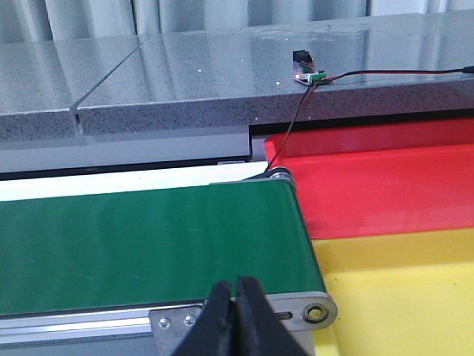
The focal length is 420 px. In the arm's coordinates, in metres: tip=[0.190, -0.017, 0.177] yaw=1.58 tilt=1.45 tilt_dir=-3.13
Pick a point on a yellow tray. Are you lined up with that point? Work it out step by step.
Yellow tray: pixel (416, 310)
Going straight down, the gripper lands: below the picture
Error right in the picture: about 0.125 m
Error up in the picture: about 0.162 m
Picture right, in the arm's axes = (cos(yaw), sin(yaw)) = (cos(1.58), sin(1.58)) = (-0.009, 1.000)
Picture up, in the arm's axes = (-sin(yaw), cos(yaw)) = (-1.000, -0.009)
Move = error right * picture right + error up * picture up = 0.125 * (-0.009, 1.000) + 0.162 * (-1.000, -0.009) = (-0.163, 0.124) m
Goal = tip + move = (0.190, -0.017) + (-0.163, 0.124) = (0.027, 0.107) m
Distance to move = sqrt((-0.163)^2 + 0.124^2) = 0.205 m
Lined up (within 0.02 m)? 0.205 >= 0.02, so no
